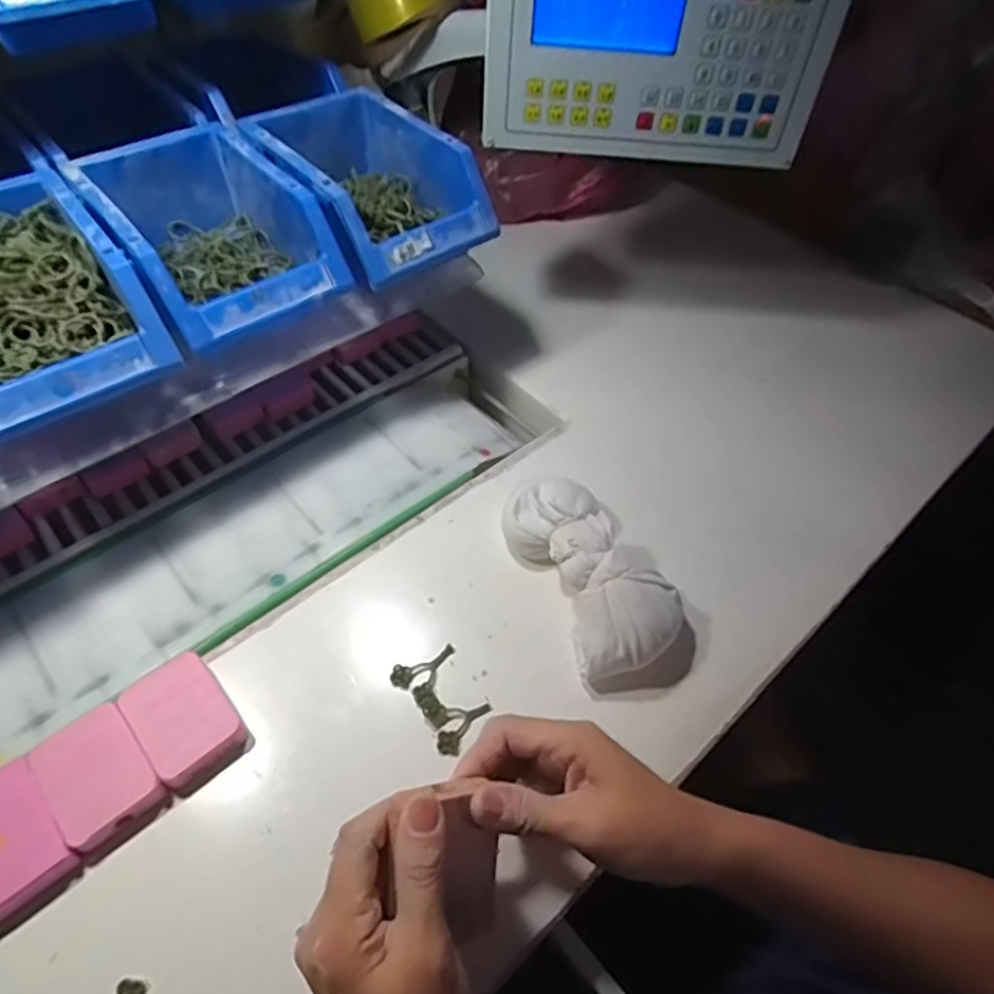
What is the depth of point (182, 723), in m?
0.390
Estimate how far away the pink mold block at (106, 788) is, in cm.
37.5
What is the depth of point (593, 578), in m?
0.439
